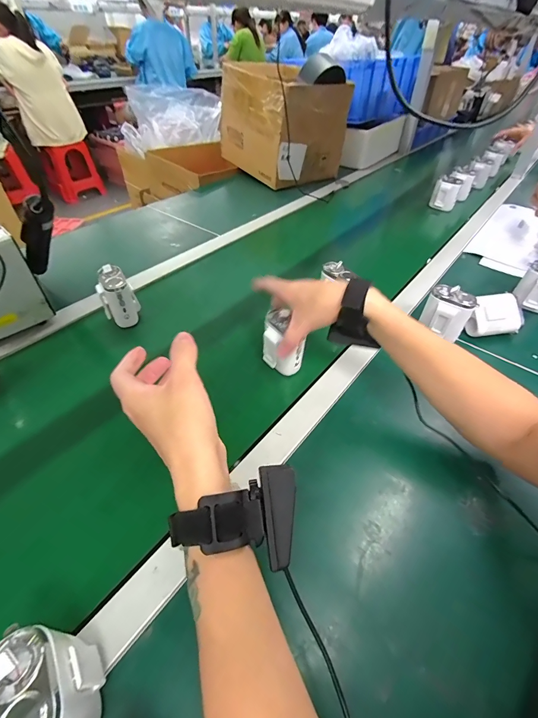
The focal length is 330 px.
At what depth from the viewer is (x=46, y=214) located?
49.2 centimetres

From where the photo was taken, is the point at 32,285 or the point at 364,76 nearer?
the point at 32,285

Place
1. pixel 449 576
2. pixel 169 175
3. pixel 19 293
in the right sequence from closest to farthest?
1. pixel 449 576
2. pixel 19 293
3. pixel 169 175

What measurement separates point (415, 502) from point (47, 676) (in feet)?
1.146

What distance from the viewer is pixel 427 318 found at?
550 millimetres

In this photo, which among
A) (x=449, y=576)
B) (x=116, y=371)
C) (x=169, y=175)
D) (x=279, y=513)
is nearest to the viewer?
(x=279, y=513)

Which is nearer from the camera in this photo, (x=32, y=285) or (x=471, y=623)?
(x=471, y=623)

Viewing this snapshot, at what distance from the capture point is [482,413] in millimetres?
357

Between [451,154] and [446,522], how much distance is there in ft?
6.311

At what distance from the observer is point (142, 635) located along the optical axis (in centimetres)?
28.8

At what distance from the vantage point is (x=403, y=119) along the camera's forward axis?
1268 mm

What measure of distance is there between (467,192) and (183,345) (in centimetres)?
112.5

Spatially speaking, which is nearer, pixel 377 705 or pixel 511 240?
pixel 377 705

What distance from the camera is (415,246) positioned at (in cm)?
121.5

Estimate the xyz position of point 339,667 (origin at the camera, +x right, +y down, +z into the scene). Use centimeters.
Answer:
(5.8, 25.3, 27.1)

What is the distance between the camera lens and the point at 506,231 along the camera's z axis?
89.0 centimetres

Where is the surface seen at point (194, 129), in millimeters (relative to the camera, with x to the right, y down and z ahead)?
(-306, -943, 1357)

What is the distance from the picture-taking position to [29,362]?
0.543m

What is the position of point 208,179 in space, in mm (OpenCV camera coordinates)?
(-203, -599, 1102)

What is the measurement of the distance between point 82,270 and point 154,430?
2.728ft

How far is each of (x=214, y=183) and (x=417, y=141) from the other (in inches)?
40.27

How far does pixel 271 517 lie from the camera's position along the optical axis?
24.1 centimetres

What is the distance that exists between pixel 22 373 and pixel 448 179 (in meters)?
1.112
